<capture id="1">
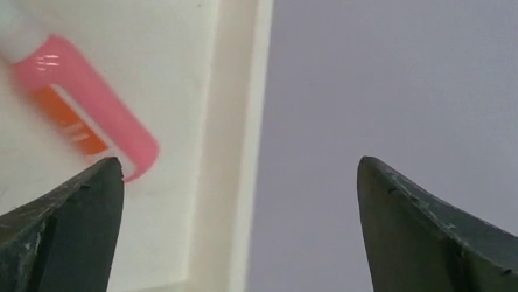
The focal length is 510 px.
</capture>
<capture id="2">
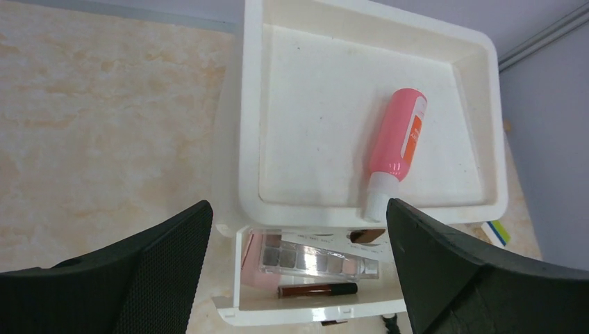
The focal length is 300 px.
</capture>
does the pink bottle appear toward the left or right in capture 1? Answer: Left.
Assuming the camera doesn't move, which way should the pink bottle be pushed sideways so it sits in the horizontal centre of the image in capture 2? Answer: Left.
